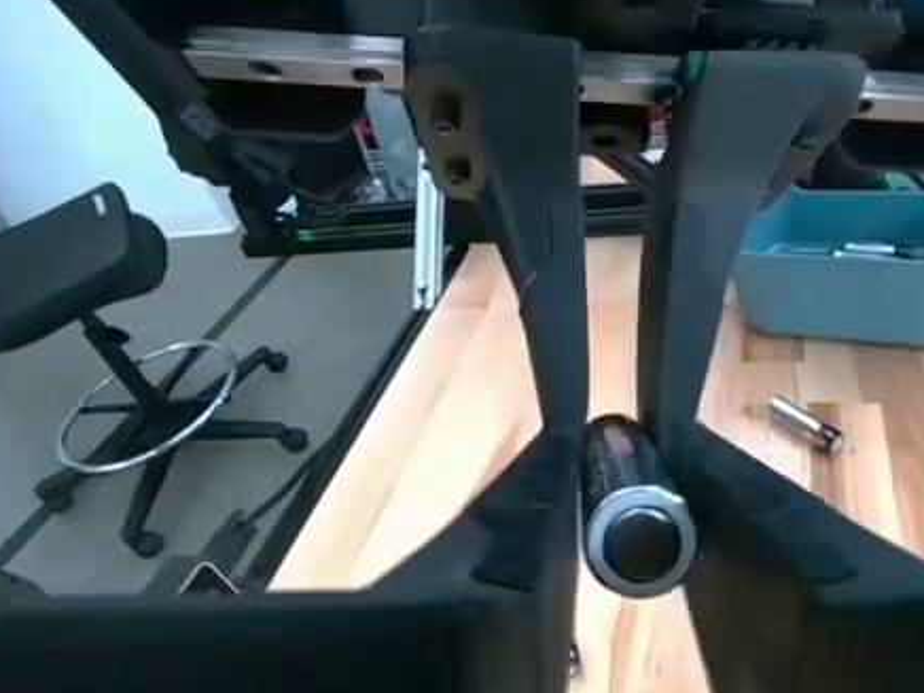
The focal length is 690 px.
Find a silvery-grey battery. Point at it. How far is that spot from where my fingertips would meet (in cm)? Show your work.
Where the fingertips would meet: at (632, 447), depth ≈ 10.9 cm
Silvery-grey battery: at (791, 416), depth ≈ 42.9 cm
Ahead = object depth − fingertip depth = 42.9 − 10.9 = 32.0 cm
Right of the fingertips ≈ 13.1 cm
Down from the fingertips ≈ 3.5 cm
Straight-line distance = √(ahead² + right² + down²) = √(32.0² + 13.1² + 3.5²) = 34.8 cm
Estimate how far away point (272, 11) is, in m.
0.13
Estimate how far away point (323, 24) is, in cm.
13.3
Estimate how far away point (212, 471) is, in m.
1.75
